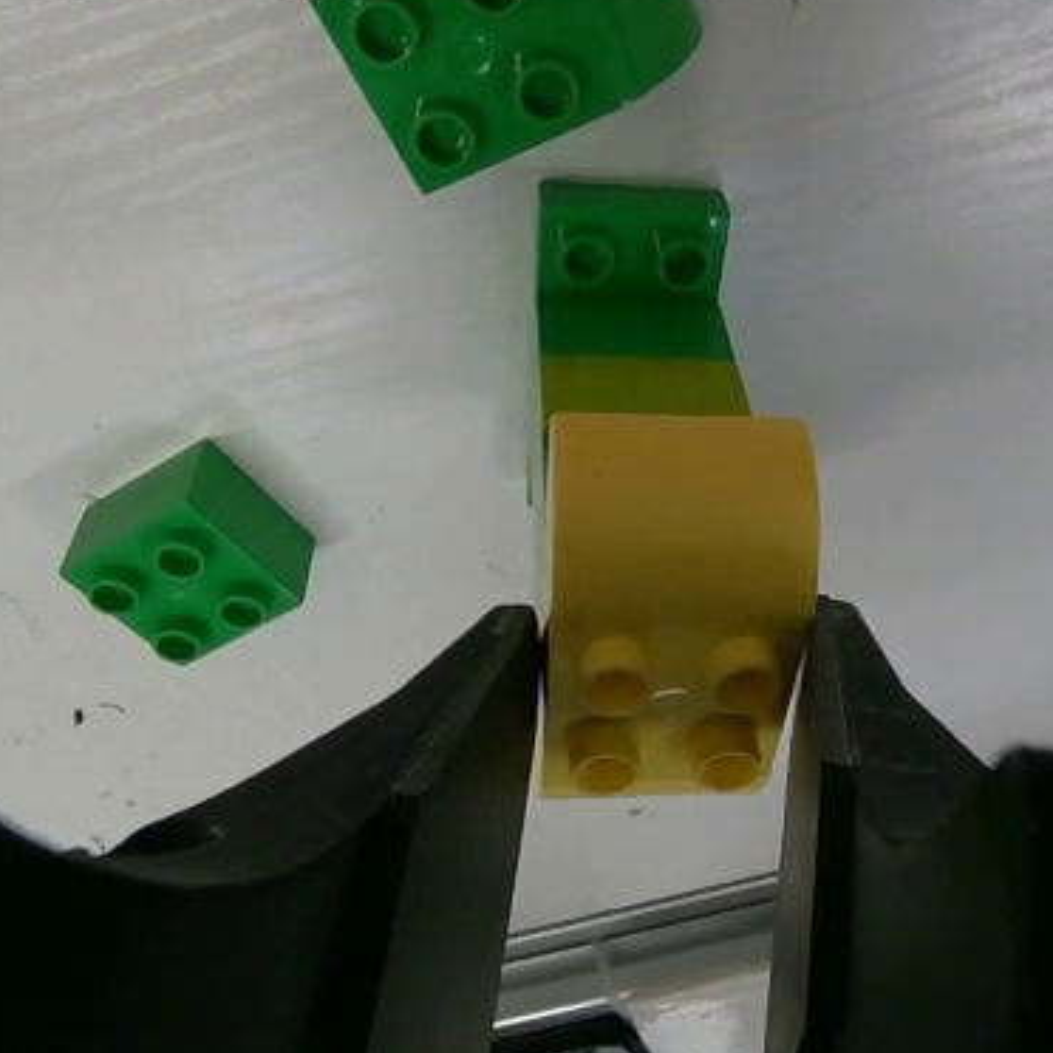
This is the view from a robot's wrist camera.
[INFO] the dark green lego located at column 185, row 556 depth from viewpoint: 20.4 centimetres.
[INFO] the dark green lego located at column 185, row 556 measured width: 3.7 centimetres.
